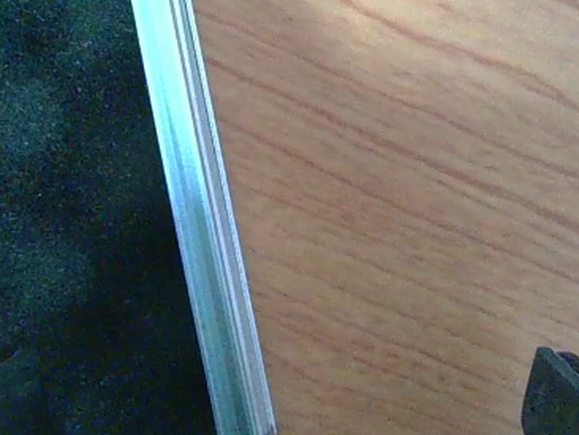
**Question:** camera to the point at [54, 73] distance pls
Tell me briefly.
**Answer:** I'd estimate 10.5 centimeters.

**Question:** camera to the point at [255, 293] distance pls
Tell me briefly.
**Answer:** I'd estimate 10.8 centimeters.

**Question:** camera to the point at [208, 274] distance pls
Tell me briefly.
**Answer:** I'd estimate 10.4 centimeters.

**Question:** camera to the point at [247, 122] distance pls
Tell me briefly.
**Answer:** I'd estimate 10.6 centimeters.

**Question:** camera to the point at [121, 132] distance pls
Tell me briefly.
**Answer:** I'd estimate 10.6 centimeters.

